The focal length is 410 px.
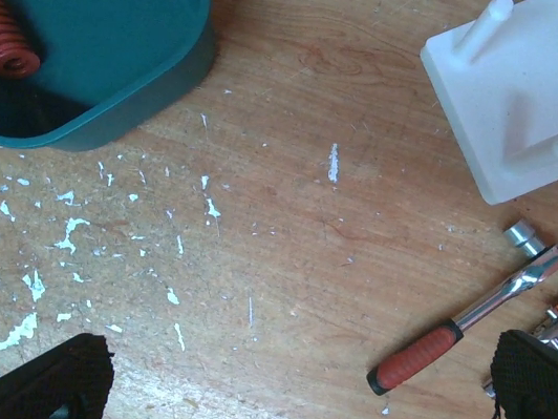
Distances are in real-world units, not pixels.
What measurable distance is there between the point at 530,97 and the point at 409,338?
0.179 meters

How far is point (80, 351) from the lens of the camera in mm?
86

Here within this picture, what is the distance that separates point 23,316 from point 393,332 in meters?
0.255

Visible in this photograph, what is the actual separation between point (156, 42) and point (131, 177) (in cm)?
9.8

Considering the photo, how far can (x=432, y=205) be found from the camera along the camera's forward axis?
0.901 feet

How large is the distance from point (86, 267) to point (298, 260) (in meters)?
0.148

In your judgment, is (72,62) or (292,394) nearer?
(292,394)

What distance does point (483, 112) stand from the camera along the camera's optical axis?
26.2 centimetres

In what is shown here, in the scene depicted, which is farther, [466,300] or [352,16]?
[352,16]

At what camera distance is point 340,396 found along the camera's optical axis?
0.269 metres

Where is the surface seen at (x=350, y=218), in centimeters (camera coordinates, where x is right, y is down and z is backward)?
(4.9, 0.6, -27.8)

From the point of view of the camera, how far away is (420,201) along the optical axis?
0.904ft

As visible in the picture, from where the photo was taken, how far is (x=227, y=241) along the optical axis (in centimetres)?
28.3

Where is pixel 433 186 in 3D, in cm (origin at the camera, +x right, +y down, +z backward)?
(10.7, -1.6, -27.6)

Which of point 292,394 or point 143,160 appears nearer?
point 292,394

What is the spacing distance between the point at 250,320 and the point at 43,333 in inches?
5.67

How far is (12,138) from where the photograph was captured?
0.230 m

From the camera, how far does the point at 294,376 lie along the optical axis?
0.892 ft

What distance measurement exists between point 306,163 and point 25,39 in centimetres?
21.4

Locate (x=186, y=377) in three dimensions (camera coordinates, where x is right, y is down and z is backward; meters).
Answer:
(-0.063, 0.113, -0.277)

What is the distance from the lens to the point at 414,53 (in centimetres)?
28.4
